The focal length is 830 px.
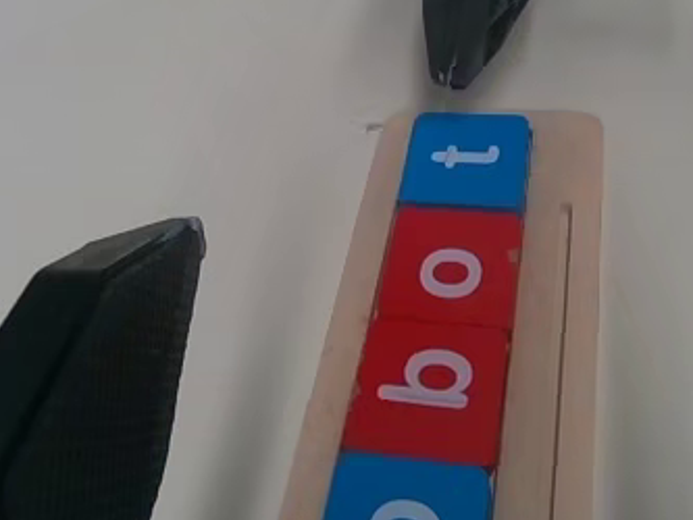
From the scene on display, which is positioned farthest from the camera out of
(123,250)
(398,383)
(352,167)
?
(352,167)

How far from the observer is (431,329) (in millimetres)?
197

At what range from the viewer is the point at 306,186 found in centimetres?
24.8

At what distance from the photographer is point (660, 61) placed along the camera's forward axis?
25.0cm

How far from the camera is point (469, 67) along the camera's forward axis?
0.732ft

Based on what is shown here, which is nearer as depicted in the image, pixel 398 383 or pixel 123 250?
pixel 123 250

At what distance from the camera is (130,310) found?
0.084 m

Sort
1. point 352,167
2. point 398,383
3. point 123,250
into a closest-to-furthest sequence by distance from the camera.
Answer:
1. point 123,250
2. point 398,383
3. point 352,167

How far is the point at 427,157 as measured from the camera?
0.227 m

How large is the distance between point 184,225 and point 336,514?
0.094 m

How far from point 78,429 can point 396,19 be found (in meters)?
0.237

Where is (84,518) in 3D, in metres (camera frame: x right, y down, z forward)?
(-0.022, 0.022, 0.074)

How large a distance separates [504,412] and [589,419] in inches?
0.77

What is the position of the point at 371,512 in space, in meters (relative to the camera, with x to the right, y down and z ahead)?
(0.005, 0.051, 0.174)

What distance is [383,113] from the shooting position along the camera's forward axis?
10.15 inches

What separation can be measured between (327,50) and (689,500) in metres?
0.181

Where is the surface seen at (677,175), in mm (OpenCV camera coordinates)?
(94, -24, 225)

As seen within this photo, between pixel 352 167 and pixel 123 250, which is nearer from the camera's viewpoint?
pixel 123 250

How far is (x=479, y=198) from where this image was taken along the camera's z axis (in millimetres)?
216

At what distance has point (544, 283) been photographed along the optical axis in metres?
0.211

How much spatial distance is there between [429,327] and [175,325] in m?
0.108

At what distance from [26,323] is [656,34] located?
23.8 centimetres
